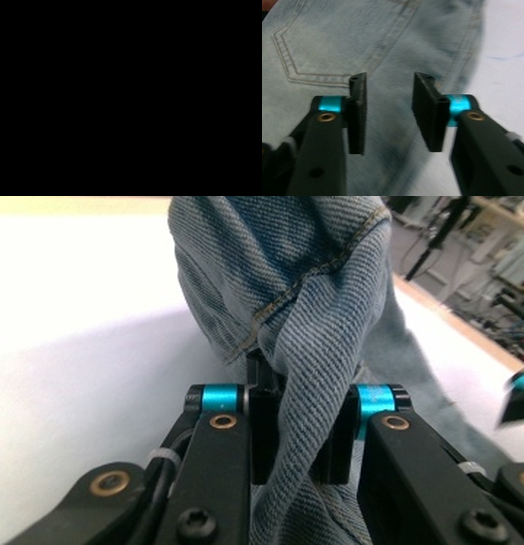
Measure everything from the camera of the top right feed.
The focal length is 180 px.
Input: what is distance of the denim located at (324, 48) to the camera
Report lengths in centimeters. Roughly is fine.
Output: roughly 16 centimeters
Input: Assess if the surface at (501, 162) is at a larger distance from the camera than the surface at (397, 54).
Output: no
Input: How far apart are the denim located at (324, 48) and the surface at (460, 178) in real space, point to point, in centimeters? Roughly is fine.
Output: roughly 15 centimeters
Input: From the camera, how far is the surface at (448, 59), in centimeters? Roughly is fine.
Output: roughly 16 centimeters
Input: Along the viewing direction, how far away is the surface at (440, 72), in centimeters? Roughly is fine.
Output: roughly 15 centimeters
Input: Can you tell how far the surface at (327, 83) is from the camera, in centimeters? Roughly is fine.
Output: roughly 15 centimeters
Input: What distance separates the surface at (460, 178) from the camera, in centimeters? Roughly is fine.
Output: roughly 7 centimeters
